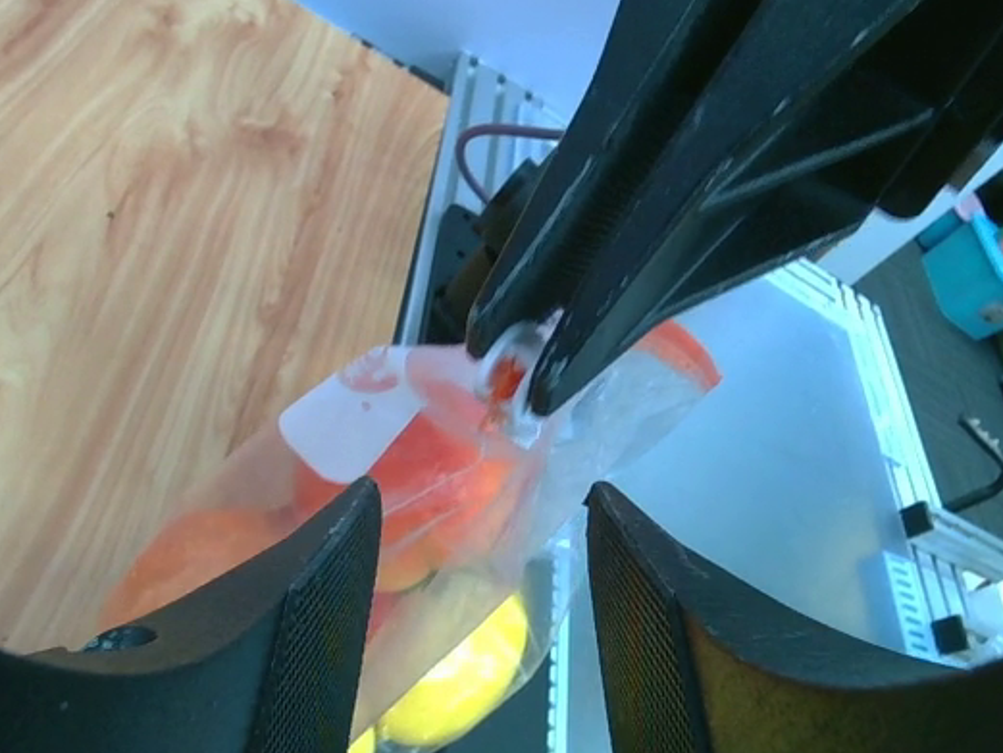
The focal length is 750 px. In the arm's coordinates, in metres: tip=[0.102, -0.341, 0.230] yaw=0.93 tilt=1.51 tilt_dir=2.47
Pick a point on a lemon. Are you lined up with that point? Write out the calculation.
Lemon: at (466, 684)
Going straight down, the gripper lands at: (211, 732)
Error right in the picture ≈ 0.086 m
Error up in the picture ≈ 0.020 m
Picture right, in the arm's axes = (cos(yaw), sin(yaw)) = (cos(0.93), sin(0.93)) = (0.598, 0.802)
Picture up, in the arm's axes = (-sin(yaw), cos(yaw)) = (-0.802, 0.598)
Move = error right × picture right + error up × picture up = 0.086 × (0.598, 0.802) + 0.020 × (-0.802, 0.598) = (0.035, 0.081) m
Goal = tip + move = (0.102, -0.341) + (0.035, 0.081) = (0.137, -0.260) m
Distance to move = √(0.035² + 0.081²) = 0.088 m
Lined up (within 0.02 m)? 0.088 ≥ 0.02, so no
